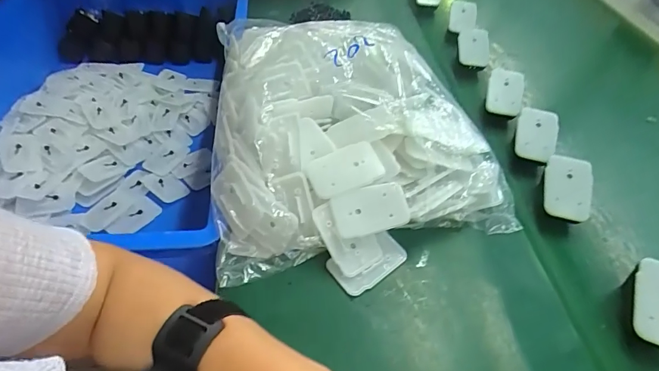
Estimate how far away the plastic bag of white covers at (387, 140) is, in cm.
43.3
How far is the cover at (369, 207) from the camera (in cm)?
35.9
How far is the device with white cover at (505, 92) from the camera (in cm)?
51.0
